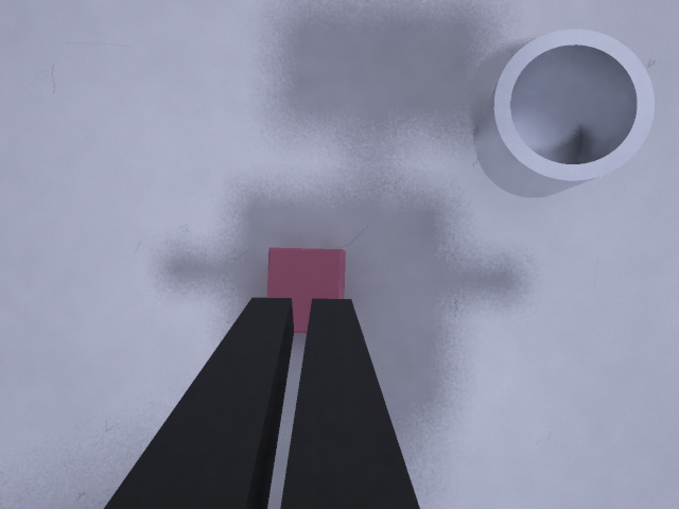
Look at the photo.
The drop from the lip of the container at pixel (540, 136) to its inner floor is 0.03 m.
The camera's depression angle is 84 deg.
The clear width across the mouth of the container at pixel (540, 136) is 0.03 m.
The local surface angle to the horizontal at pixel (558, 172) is 1 deg.
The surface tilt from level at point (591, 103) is 88 deg.
